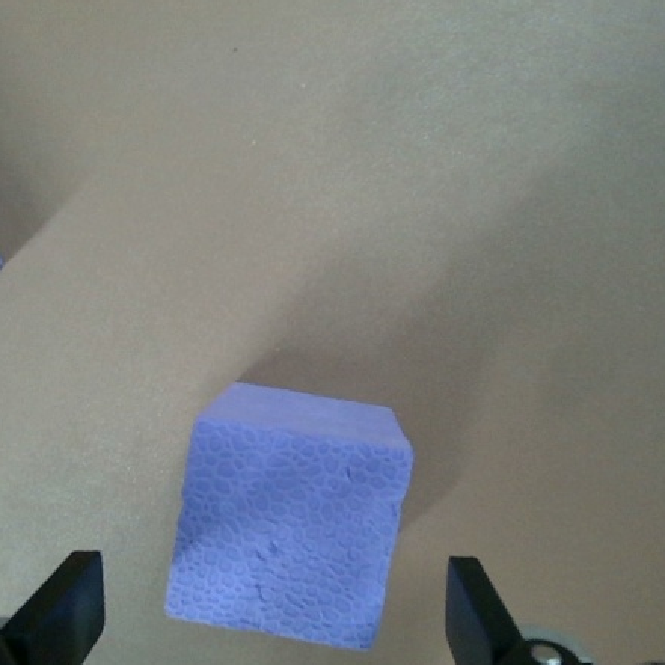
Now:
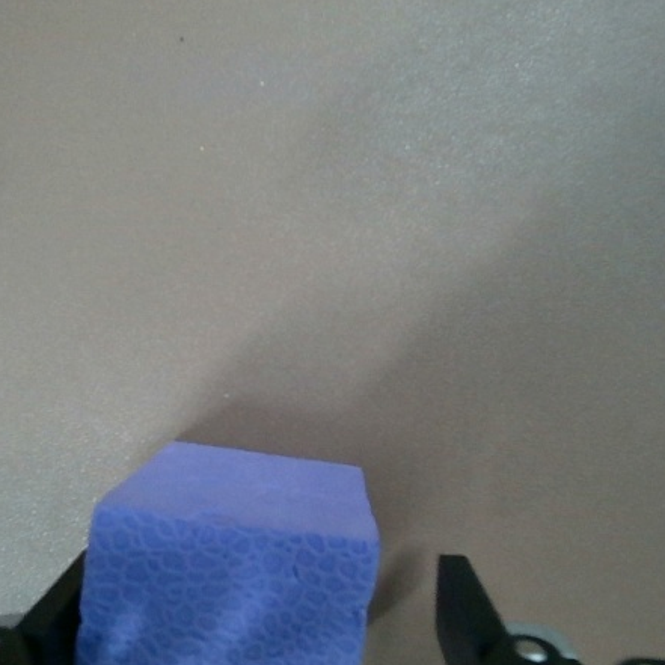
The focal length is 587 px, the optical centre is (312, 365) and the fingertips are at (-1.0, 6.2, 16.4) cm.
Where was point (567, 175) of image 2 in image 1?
[561, 158]
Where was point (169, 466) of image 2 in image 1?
[239, 398]
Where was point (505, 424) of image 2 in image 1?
[511, 369]
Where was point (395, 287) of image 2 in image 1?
[417, 255]
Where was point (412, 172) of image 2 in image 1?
[430, 158]
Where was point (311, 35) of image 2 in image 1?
[343, 43]
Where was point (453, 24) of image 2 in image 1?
[463, 31]
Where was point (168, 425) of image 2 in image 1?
[229, 376]
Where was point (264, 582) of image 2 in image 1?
[324, 479]
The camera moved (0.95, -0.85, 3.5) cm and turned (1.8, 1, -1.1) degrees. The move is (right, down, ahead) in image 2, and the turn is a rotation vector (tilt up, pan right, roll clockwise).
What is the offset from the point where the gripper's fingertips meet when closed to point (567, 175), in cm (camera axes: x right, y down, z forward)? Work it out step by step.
Match in image 1: (561, 158)
Lens distortion: small
Corrected for the turn = (561, 158) rotated by (-1.8, -1, 1.1) degrees = (550, 185)
Shift in x = 550 − 567 = -17 px
Pixels from centre = 550 − 312 = 238 px
Depth = (focal length × move right − pixels from centre × move ahead) ÷ shift = (587 × 0.95 − 238 × 3.5) ÷ (-17) = (557.65 − 833) ÷ (-17) = -275.35 ÷ (-17) = 16.2 cm
Right of the camera = (x − centre x) × depth ÷ focal length = (567 − 312) × 16.2 ÷ 587 = 7.0 cm
Down from the camera = (y − centre y) × depth ÷ focal length = (175 − 365) × 16.2 ÷ 587 = -5.2 cm
Offset = (right, down, depth) − fingertips = (7.0, -5.2, 16.2) − (-1.0, 6.2, 16.4) = (8.0, -11.4, -0.2) cm
Between the fingers? no
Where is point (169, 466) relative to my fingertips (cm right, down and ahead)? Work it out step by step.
Match in image 1: (239, 398)
Lens distortion: small
Corrected for the turn = (239, 398) rotated by (-1.8, -1, 1.1) degrees = (228, 415)
Shift in x = 228 − 169 = 59 px
Pixels from centre = 228 − 312 = -84 px
Depth = (focal length × move right − pixels from centre × move ahead) ÷ shift = (587 × 0.95 − (-84) × 3.5) ÷ 59 = (557.65 − (-294)) ÷ 59 = 851.65 ÷ 59 = 14.4 cm
Right of the camera = (x − centre x) × depth ÷ focal length = (169 − 312) × 14.4 ÷ 587 = -3.5 cm
Down from the camera = (y − centre y) × depth ÷ focal length = (466 − 365) × 14.4 ÷ 587 = 2.5 cm
Offset = (right, down, depth) − fingertips = (-3.5, 2.5, 14.4) − (-1.0, 6.2, 16.4) = (-2.5, -3.7, -2.0) cm
Between the fingers? no
